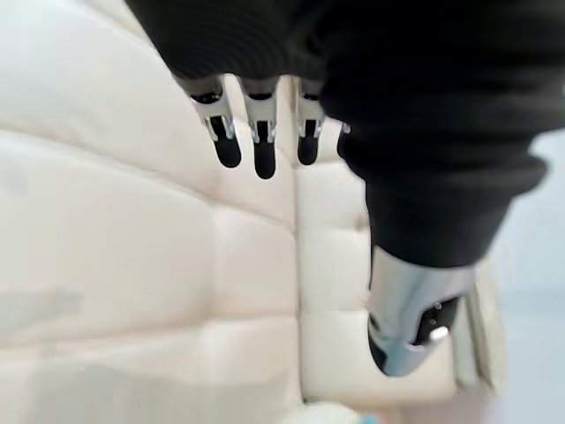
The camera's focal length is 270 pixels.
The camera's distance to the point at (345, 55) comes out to 58 mm.
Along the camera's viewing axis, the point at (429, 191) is 63 mm out.
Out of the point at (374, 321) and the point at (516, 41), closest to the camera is the point at (516, 41).
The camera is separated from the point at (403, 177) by 65 mm.
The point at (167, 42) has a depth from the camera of 63 mm.
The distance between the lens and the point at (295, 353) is 602 mm.
